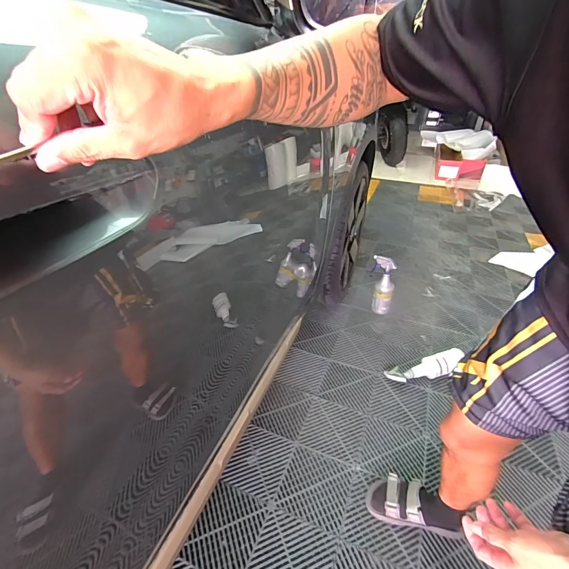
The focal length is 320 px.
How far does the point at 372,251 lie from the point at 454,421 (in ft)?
5.994

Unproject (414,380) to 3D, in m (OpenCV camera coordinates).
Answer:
(0.527, 0.388, 1.317)

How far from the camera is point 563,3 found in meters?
0.153

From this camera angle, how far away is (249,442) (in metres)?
1.114

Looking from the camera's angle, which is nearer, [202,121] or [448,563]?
[202,121]

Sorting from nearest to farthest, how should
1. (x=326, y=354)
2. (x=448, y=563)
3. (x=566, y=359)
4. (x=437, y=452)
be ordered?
1. (x=566, y=359)
2. (x=448, y=563)
3. (x=437, y=452)
4. (x=326, y=354)

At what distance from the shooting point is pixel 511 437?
531mm

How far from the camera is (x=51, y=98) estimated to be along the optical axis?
0.166m

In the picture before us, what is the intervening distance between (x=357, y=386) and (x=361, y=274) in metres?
0.943

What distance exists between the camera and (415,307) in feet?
5.871

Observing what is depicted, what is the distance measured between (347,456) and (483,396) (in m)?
0.697

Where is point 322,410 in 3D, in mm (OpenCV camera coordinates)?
(142, 476, 1228)

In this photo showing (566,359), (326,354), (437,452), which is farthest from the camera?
(326,354)

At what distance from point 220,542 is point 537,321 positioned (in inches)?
36.88

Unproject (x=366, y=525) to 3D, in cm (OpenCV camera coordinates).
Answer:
(23.4, 68.5, 92.0)

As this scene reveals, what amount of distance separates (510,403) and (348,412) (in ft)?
2.618

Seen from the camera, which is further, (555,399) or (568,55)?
(555,399)

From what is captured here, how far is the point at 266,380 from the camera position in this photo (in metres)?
0.960

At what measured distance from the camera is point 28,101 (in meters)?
0.164

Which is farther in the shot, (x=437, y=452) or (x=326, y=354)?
(x=326, y=354)

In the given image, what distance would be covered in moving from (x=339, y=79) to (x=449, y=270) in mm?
2127

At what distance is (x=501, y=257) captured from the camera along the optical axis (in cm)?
221.4

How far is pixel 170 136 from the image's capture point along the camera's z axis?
204mm
